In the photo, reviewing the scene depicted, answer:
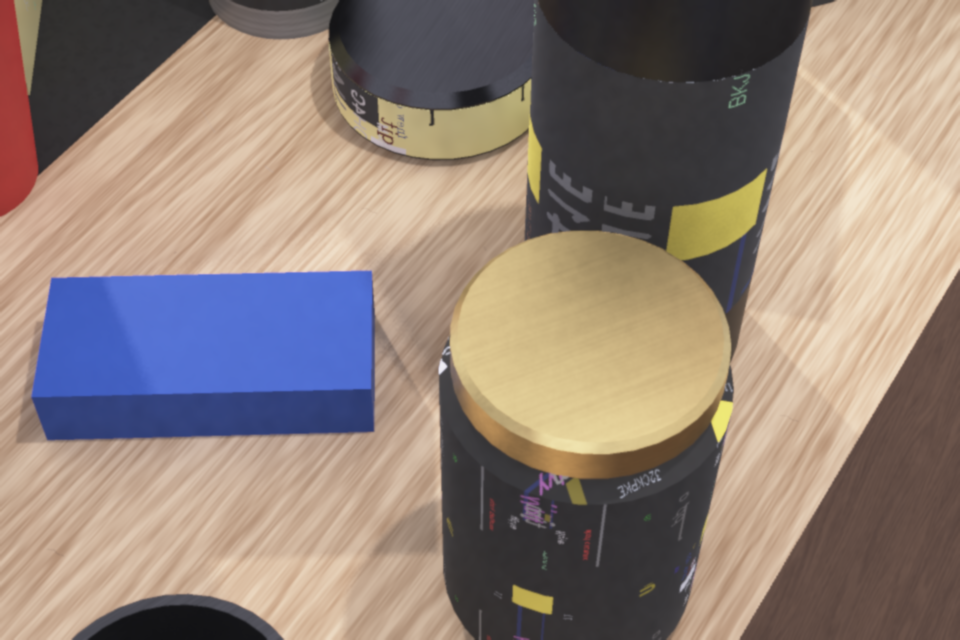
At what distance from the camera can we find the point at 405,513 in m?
0.515

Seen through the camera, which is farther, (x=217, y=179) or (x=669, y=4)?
(x=217, y=179)

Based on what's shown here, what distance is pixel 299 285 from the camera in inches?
21.27

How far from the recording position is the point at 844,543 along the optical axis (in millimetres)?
1498

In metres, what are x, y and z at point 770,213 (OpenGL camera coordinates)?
(0.107, 0.039, -0.595)

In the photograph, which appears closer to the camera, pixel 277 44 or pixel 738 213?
pixel 738 213

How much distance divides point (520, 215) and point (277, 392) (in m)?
0.128

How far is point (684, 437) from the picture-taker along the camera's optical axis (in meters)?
0.393

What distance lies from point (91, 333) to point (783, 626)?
103.6 cm

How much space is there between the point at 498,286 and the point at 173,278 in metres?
0.168

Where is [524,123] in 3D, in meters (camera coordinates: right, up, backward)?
(0.017, 0.074, -0.609)

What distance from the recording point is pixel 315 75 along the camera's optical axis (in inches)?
25.12

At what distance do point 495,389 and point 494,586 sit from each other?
7.7 centimetres

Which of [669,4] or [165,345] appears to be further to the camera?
[165,345]

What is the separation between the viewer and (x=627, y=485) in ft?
1.301

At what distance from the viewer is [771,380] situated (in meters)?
0.548

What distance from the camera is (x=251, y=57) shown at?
644mm
